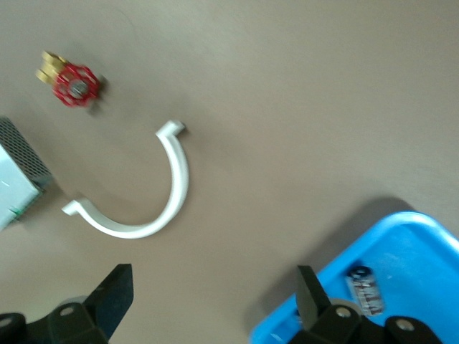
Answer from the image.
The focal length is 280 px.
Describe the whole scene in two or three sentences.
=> A plain beige-grey surface holds a brass valve with a red handwheel, a white C-shaped piece and, at the left edge, part of a pale box-like object with a dark mesh side. A blue plastic bin at the lower right has a small dark-and-silver cylindrical item inside. Two black gripper fingers reach in from the bottom of the view.
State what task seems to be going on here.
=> Possibly sorting objects into a bin
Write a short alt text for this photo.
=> Gripper above a valve, white curved piece and blue bin
Do we move right or left to line up with the grey box located at (x=14, y=179)? Reply in plain English.
=> Easy: left.
Is the point located at (x=171, y=206) inside 74 mm of the manipulator's finger tips? (Y/N)
=> N.
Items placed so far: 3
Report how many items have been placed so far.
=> 3 items
In the direction the gripper is pointing, how far off is the grey box located at (x=14, y=179)? Reply in plain English.
=> 194 mm ahead.
